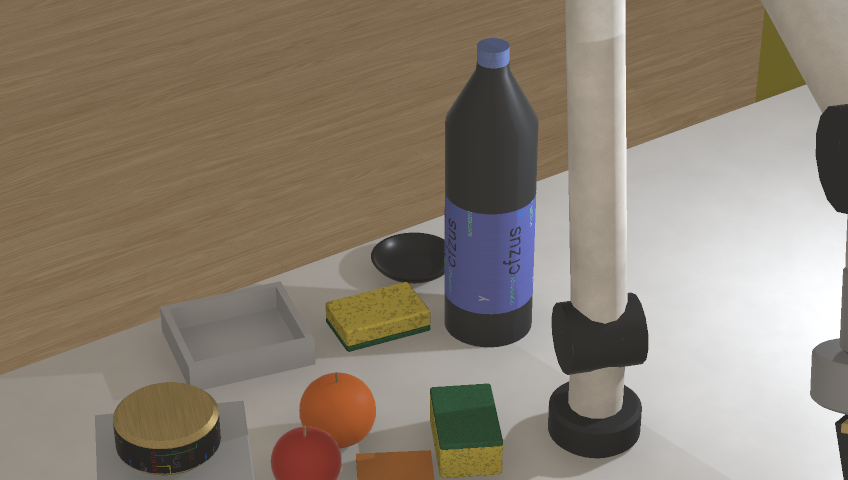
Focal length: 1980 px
Which has the larger distance to the camera, the bowl at x=410, y=257 or pixel x=574, y=182? -> The more distant is the bowl at x=410, y=257.
From the camera, how far is the sponge at x=377, y=316? -> Its depth is about 1.95m.
What's the distance to the bottle at x=490, y=204 from the camera position? -> 1.86m, roughly.
How far is the tray at x=237, y=336 from where the picture was taken? -> 1.96m or so.
Pixel x=697, y=444 is how far from the camera? -> 1.82m.
Judging by depth only, is pixel x=18, y=308 nearer to the viewer than pixel x=176, y=425? -> No.
Tell me the distance from the viewpoint to pixel x=488, y=409. -> Its depth is about 1.80m.
Work out how far pixel x=461, y=462 is from the camera's viewpoint. -> Somewhere near 1.77m.
